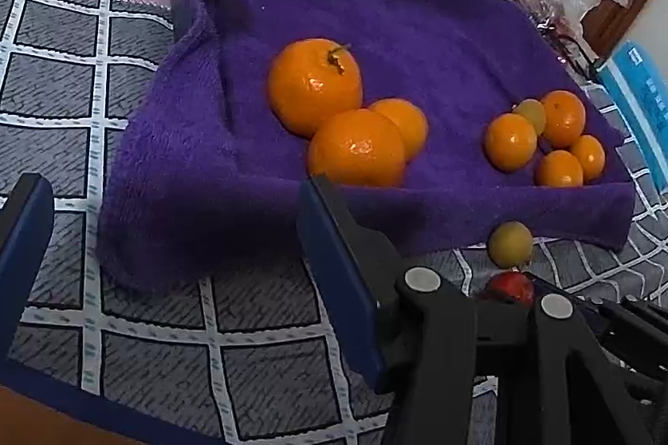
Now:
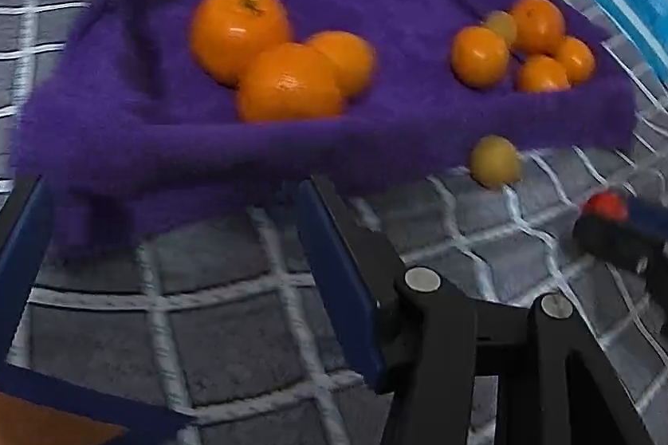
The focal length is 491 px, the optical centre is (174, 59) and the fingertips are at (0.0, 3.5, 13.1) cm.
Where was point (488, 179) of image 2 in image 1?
[502, 259]
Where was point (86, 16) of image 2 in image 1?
[185, 43]
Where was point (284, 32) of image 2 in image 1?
[359, 93]
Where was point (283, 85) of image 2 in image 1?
[357, 149]
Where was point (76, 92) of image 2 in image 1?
[173, 125]
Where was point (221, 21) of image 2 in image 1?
[303, 71]
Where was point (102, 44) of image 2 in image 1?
[197, 75]
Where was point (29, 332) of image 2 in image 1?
[101, 359]
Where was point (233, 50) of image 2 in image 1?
[311, 103]
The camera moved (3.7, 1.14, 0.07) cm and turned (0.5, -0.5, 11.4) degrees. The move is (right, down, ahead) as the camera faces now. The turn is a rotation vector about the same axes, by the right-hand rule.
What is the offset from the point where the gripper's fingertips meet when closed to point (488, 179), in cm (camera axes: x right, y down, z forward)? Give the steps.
In image 1: (502, 259)
Lens distortion: too large to triangulate
Estimated depth: about 17.9 cm
Right of the camera: about 13.8 cm
Down from the camera: about 5.3 cm
Offset = (right, down, depth) - fingertips = (13.8, 5.3, 17.9) - (0.0, 3.5, 13.1) = (13.8, 1.8, 4.8) cm
Would the fingertips close on that exact spot? no
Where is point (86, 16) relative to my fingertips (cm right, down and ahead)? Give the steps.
In image 1: (185, 43)
Lens distortion: small
With the camera's turn undone = (185, 43) rotated by (-0.5, 0.5, -11.4) degrees = (186, 45)
Shift in x = 186 - 86 = 100 px
Pixels from centre = 186 - 174 = 12 px
Depth = (focal length * move right - pixels from centre * move ahead) / shift = (491 * 3.7 - 12 * 0.07) / 100 = (1816.7 - 0.84) / 100 = 1815.86 / 100 = 18.2 cm
Right of the camera = (x - centre x) * depth / focal length = (86 - 174) * 18.2 / 491 = -3.3 cm
Down from the camera = (y - centre y) * depth / focal length = (16 - 59) * 18.2 / 491 = -1.6 cm
Offset = (right, down, depth) - fingertips = (-3.3, -1.6, 18.2) - (0.0, 3.5, 13.1) = (-3.3, -5.1, 5.1) cm
Would the fingertips close on that exact spot? no
